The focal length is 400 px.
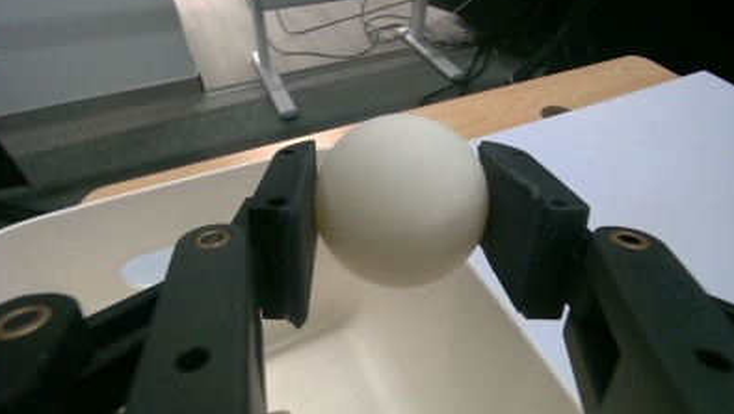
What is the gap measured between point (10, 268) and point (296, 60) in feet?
6.28

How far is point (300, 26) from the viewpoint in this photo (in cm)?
216.9

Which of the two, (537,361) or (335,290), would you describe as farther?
(335,290)

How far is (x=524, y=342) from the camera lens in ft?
0.44

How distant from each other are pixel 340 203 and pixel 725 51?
5.165ft

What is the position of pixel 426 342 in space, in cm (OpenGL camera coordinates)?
(3.1, -7.1, -20.9)

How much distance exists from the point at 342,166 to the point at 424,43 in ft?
6.89

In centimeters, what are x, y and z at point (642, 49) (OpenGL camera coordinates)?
(94.8, 54.4, -137.1)

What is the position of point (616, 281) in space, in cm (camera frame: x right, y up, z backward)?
(4.1, -1.2, -6.5)

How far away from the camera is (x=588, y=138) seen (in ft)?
1.47

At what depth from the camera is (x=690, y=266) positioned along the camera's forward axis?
0.33 m

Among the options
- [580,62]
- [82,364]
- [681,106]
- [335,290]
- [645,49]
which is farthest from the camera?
[580,62]

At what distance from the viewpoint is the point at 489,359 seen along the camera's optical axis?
6.19 inches

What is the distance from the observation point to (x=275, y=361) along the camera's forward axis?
26.2 cm

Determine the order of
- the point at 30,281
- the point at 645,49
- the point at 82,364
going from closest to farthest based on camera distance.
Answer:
the point at 82,364, the point at 30,281, the point at 645,49

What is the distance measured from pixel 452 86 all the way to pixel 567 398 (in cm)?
182.5

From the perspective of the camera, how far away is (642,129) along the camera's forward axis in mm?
466

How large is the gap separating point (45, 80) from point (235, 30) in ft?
2.98

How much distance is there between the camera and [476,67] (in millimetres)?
1939

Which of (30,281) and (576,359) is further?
(30,281)

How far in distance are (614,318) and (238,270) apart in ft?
0.20

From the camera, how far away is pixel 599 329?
0.07 m

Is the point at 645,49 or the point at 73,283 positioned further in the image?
the point at 645,49
